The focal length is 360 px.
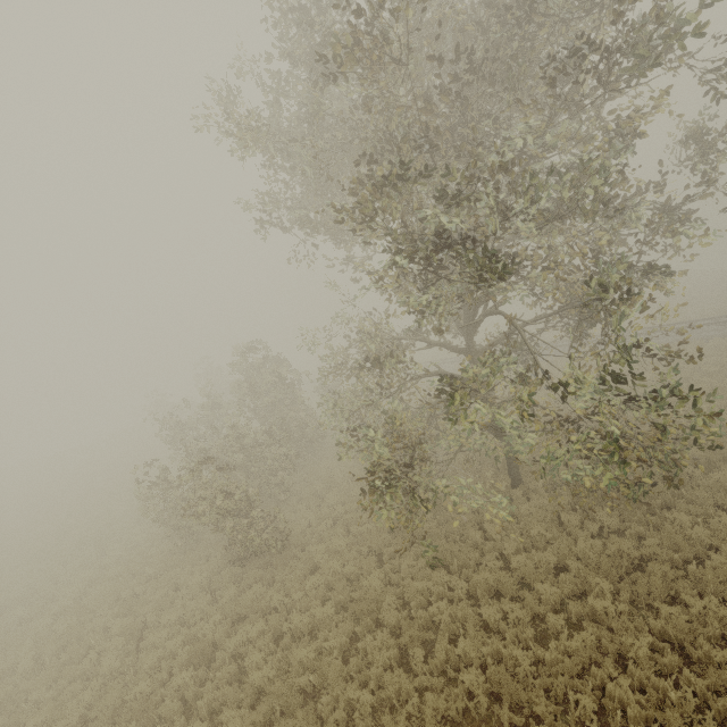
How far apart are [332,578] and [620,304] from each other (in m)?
10.5

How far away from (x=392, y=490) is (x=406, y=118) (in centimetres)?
817

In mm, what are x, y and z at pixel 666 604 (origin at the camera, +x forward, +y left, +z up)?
(7281, -6064, -4835)

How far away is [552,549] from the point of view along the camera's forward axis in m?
9.84

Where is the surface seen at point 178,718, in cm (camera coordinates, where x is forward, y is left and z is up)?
(813, 413, -794)

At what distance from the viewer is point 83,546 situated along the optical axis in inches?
726

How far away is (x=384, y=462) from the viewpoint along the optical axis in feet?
29.8

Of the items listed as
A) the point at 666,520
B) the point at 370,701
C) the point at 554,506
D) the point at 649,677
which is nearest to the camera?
the point at 649,677

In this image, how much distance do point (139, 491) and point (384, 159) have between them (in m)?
15.6

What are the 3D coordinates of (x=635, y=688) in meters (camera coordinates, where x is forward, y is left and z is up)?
(6.42, -4.81, -5.75)

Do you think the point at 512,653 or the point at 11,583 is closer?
the point at 512,653

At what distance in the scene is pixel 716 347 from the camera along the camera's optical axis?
21.3 meters

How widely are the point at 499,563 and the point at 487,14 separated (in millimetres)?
13436

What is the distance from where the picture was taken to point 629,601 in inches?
324

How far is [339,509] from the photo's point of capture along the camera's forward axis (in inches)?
574

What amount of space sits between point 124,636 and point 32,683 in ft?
8.58

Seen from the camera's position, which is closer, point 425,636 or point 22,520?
point 425,636

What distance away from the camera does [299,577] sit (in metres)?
11.2

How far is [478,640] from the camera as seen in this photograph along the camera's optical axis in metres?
8.13

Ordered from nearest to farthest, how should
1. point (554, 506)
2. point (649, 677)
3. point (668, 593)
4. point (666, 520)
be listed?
point (649, 677) < point (668, 593) < point (666, 520) < point (554, 506)

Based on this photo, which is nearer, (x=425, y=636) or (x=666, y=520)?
(x=425, y=636)

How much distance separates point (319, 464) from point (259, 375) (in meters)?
6.21
